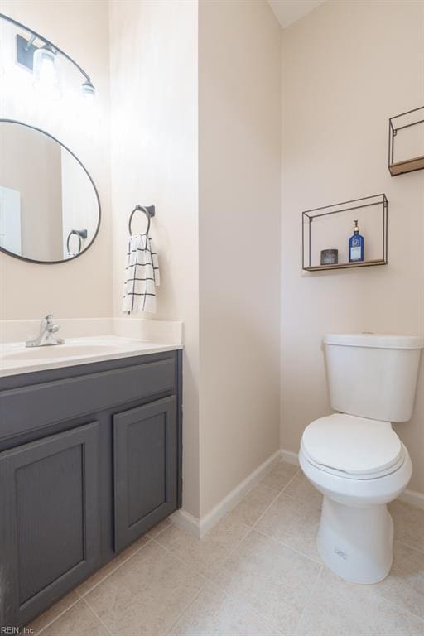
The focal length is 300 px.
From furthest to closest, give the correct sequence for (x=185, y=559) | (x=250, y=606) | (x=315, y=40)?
(x=315, y=40), (x=185, y=559), (x=250, y=606)

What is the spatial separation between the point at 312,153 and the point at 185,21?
922 millimetres

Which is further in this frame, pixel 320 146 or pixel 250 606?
pixel 320 146

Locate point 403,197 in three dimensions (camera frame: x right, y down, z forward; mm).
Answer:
(964, -606, 1486)

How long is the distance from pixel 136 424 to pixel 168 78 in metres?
1.52

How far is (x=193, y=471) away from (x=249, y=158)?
5.17 ft

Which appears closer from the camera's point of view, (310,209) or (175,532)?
(175,532)

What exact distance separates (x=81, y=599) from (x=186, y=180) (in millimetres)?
1627

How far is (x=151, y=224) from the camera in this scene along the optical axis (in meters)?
1.46

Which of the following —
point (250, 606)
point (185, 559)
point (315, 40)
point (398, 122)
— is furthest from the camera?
point (315, 40)

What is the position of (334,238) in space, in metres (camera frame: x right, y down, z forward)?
(0.71, -0.46, 1.70)

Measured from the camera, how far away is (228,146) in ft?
4.62

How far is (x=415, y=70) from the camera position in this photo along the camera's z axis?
4.74 feet

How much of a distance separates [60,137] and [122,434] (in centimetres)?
144

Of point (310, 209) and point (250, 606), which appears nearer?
point (250, 606)

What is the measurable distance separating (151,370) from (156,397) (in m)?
0.13

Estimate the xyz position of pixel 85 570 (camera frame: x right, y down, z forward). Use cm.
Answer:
(-42, 84, 99)

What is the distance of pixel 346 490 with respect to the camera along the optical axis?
0.99 m

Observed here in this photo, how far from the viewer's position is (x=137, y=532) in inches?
45.1

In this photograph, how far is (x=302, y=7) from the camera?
68.9 inches

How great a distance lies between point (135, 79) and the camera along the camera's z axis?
1.52 meters

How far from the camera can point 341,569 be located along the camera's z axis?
1.12m

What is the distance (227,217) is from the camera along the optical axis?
142cm
